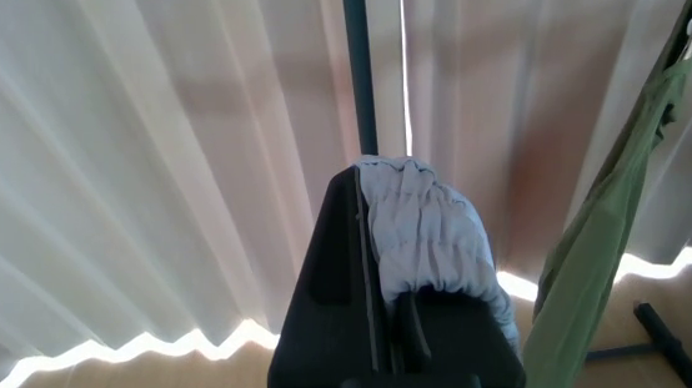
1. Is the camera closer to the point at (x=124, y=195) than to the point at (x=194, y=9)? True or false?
false
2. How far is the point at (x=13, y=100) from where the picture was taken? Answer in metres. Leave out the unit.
0.655
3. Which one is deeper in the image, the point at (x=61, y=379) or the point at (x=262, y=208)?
point at (x=61, y=379)
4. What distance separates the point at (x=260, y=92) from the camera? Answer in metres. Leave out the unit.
0.714
